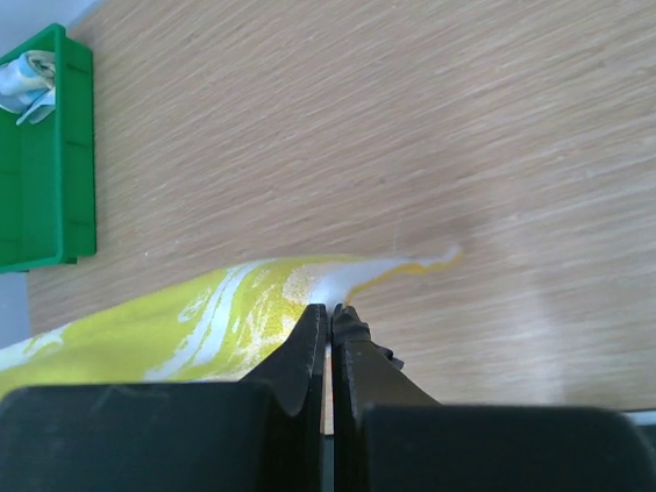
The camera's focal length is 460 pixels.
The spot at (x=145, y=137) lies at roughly 0.667 m from the camera.
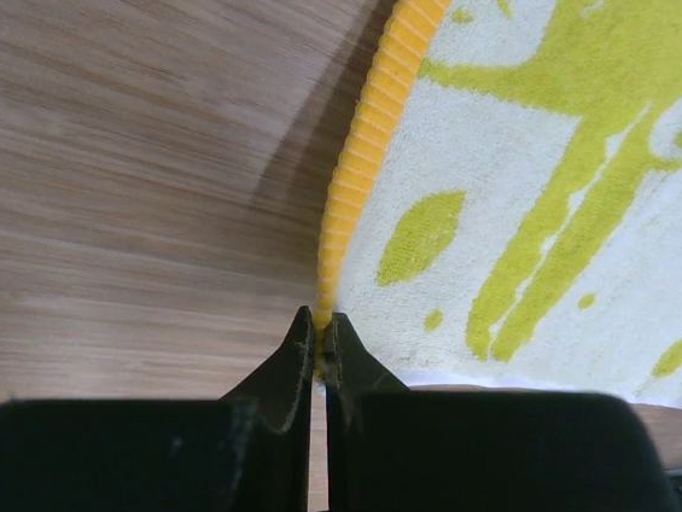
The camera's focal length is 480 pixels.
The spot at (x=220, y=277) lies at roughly 0.148 m from the camera.
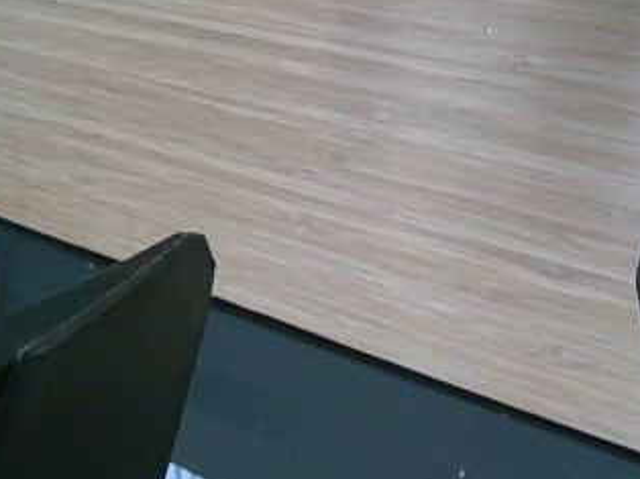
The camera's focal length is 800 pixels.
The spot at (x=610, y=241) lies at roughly 0.266 m from the camera.
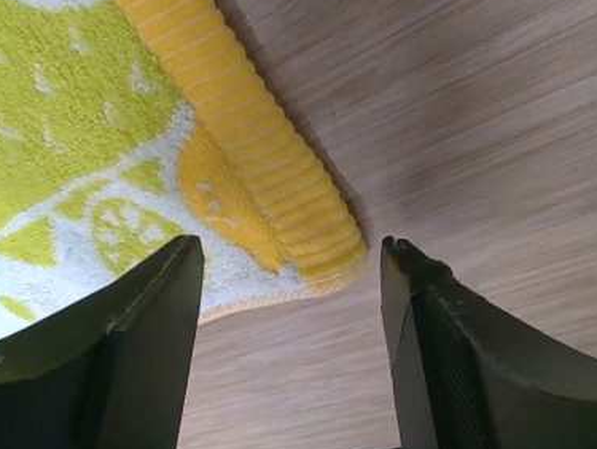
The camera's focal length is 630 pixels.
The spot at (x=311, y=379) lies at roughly 0.201 m from the camera.
